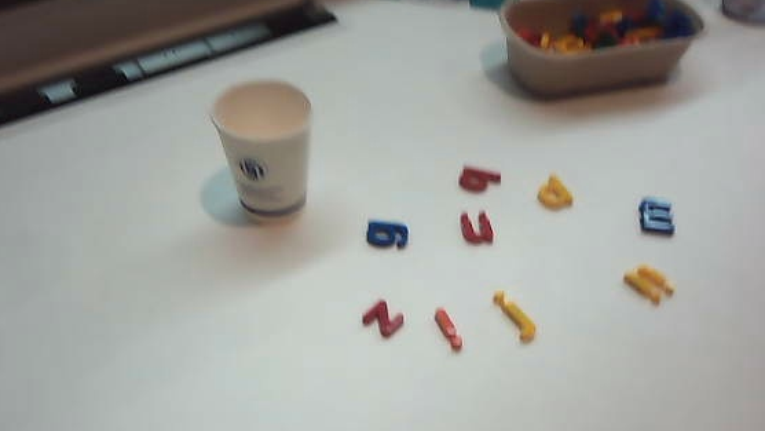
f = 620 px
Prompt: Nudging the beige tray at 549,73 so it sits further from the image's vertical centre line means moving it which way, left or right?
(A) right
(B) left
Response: A

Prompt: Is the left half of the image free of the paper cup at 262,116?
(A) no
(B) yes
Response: A

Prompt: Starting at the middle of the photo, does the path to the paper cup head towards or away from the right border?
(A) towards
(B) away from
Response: B

